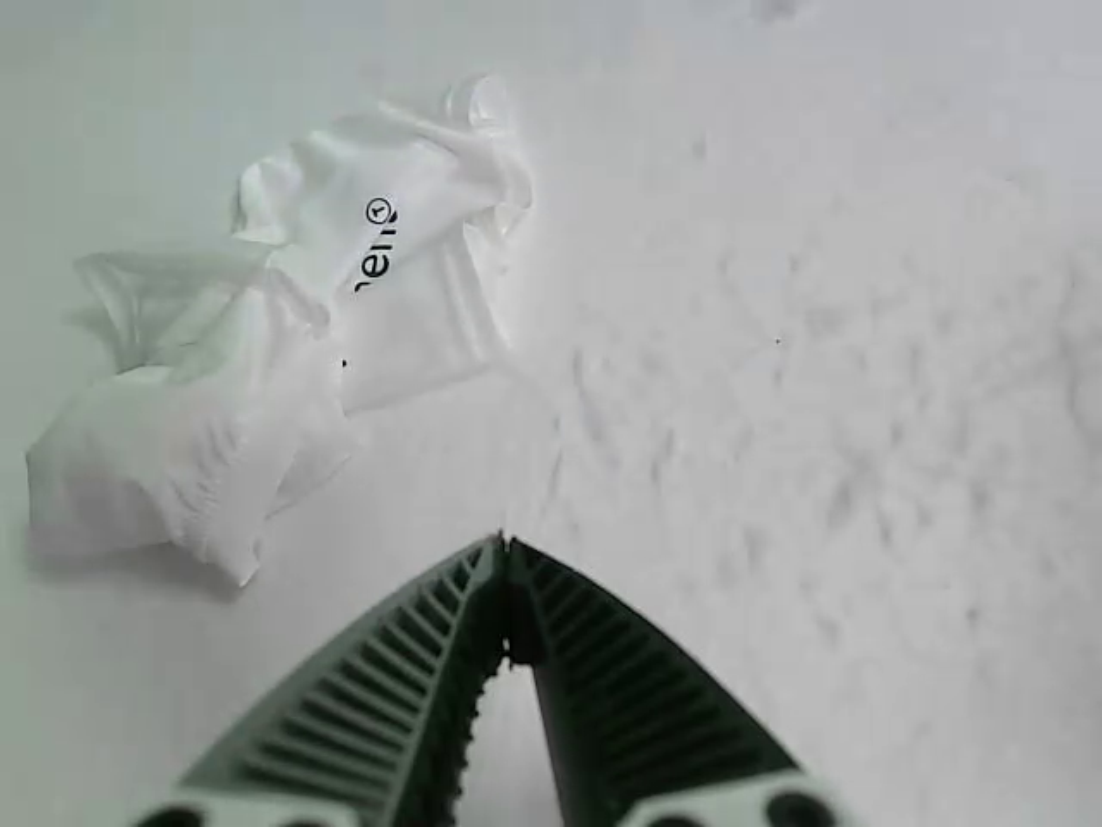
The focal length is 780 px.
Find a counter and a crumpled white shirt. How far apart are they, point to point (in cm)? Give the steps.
Counter: at (827, 345), depth ≈ 31.3 cm
Crumpled white shirt: at (293, 371), depth ≈ 31.7 cm
Difference across the image ≈ 21.6 cm
Depth difference = 31.7 - 31.3 = 0.4 cm
Distance = √(difference across the image² + depth difference²) = √(21.6² + 0.4²) = 21.6 cm
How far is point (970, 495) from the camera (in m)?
0.288
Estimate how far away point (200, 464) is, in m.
0.289
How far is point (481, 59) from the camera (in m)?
0.382
